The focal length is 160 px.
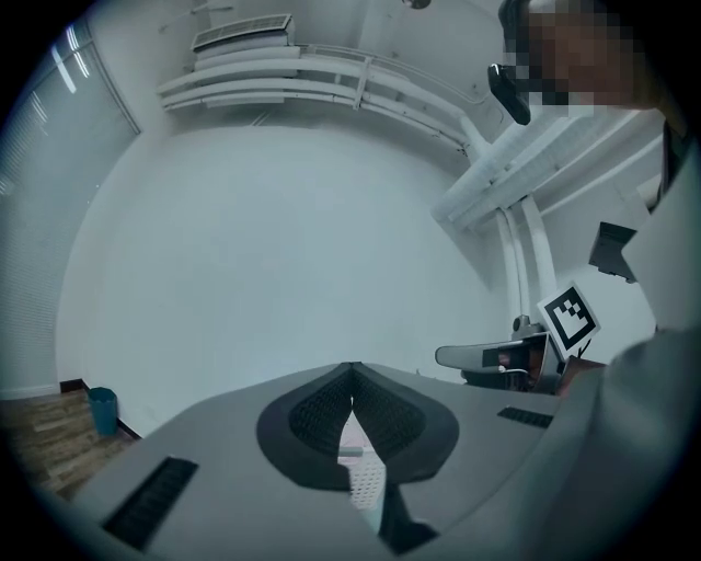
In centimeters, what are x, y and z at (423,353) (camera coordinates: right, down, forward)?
(40.2, 39.6, 82.5)

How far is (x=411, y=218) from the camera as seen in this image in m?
1.03

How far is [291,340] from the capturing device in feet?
2.34

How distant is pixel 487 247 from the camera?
1.13 m

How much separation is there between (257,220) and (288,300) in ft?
1.60

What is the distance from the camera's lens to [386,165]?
44.19 inches

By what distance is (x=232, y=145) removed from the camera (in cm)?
91.8

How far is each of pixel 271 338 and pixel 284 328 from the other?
7.7 centimetres

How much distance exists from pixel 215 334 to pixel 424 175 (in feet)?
5.93

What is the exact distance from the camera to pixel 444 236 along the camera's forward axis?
106.2 centimetres

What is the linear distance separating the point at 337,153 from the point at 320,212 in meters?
0.59

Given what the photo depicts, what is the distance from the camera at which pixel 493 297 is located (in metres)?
1.04

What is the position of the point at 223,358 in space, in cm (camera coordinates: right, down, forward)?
(-59.4, 36.4, 62.3)

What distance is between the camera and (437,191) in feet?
3.86

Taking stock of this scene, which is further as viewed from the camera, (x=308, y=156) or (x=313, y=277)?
(x=308, y=156)

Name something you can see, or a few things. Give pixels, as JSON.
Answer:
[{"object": "basket lattice", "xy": [367, 474]}]

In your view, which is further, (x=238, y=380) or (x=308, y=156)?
(x=308, y=156)
